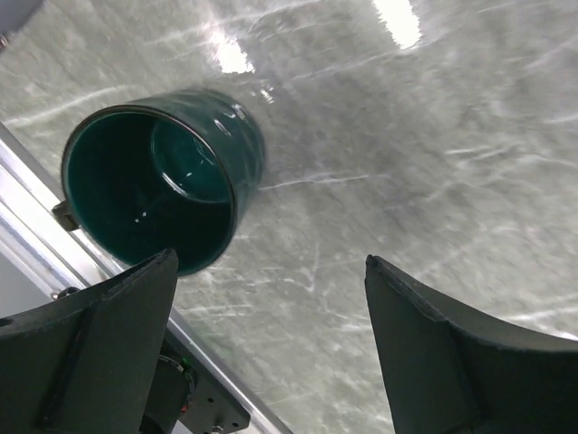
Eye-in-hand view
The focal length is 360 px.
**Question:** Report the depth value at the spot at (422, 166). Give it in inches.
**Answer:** 9.1 inches

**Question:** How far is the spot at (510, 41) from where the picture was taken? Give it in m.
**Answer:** 0.195 metres

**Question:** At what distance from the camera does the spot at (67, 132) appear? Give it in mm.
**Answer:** 256 millimetres

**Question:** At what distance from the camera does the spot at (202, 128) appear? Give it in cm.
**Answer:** 15.9 centimetres

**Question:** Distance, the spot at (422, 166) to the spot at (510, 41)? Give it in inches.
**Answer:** 3.2 inches

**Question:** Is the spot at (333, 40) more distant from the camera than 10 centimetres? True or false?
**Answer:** True

